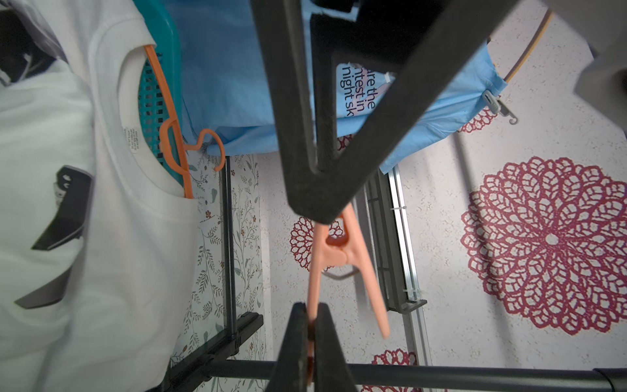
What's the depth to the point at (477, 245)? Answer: 56.0 cm
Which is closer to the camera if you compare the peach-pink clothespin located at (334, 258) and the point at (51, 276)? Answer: the peach-pink clothespin located at (334, 258)
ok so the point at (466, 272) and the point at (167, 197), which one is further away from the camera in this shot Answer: the point at (466, 272)
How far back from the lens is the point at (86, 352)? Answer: 16.2 cm
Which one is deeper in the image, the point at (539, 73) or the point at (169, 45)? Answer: the point at (539, 73)
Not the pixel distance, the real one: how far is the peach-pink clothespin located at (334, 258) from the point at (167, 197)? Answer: 22.2 cm
